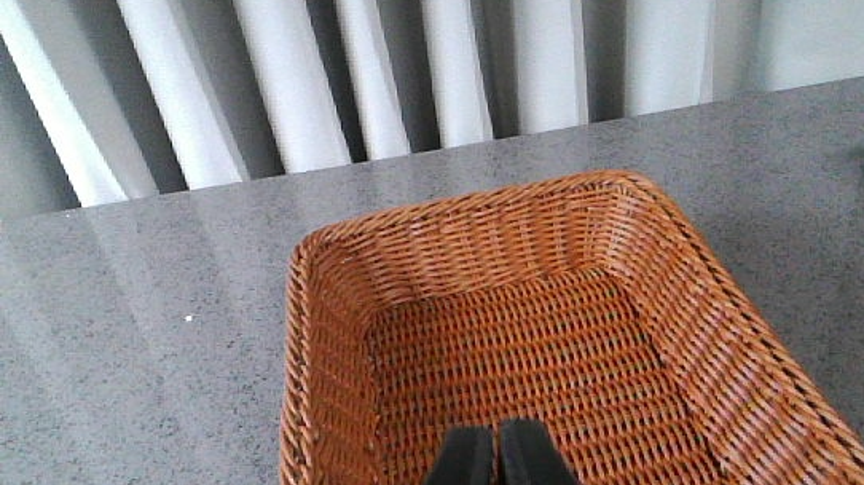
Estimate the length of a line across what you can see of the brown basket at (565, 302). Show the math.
True size: about 25.4 cm
Edges: (286, 395), (845, 425)
Apparent size = sqrt((845 - 286)^2 + (425 - 395)^2) = 560 px
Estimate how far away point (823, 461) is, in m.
0.333
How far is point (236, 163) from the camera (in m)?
0.694
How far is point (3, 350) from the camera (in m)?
0.535
